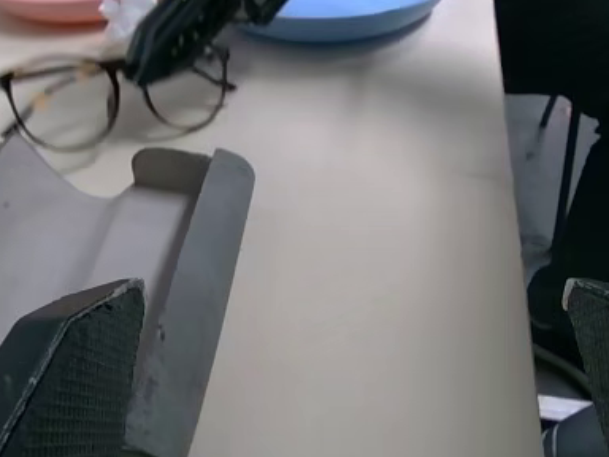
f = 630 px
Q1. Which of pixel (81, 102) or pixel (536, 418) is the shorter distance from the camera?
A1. pixel (536, 418)

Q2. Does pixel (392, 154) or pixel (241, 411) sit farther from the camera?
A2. pixel (392, 154)

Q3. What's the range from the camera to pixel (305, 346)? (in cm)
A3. 24.0cm

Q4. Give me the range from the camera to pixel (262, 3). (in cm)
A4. 35.0cm

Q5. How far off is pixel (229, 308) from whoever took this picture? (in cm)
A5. 25.6cm

